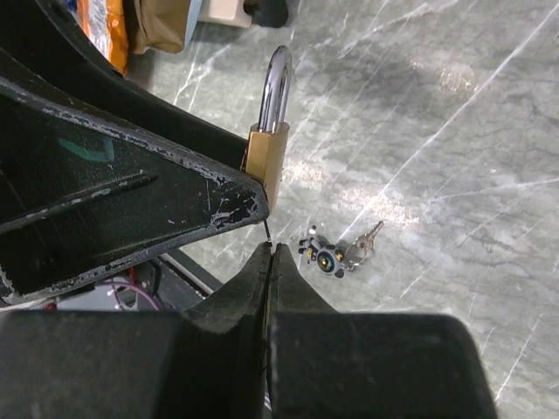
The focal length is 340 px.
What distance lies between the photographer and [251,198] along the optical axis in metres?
0.108

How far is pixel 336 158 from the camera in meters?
0.328

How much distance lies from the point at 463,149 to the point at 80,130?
25.5 centimetres

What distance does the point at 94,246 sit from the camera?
11.2cm

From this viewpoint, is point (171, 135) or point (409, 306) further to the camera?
point (409, 306)

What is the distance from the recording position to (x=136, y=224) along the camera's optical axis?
110 millimetres

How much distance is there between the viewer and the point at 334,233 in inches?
13.45

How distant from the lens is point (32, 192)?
4.21 inches

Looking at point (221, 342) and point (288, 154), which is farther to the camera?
point (288, 154)

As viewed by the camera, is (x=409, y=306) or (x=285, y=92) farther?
(x=409, y=306)

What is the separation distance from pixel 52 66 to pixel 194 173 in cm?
8.4

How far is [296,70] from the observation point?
33.8 cm

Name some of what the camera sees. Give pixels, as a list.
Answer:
- key (265,229)

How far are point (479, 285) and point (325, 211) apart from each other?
0.148 m

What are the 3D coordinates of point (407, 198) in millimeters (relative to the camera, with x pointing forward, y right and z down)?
(293, 104, -8)

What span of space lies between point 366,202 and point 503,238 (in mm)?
112

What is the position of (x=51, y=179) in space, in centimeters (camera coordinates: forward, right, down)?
(10.6, -7.3, -0.9)

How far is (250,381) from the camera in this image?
0.212ft
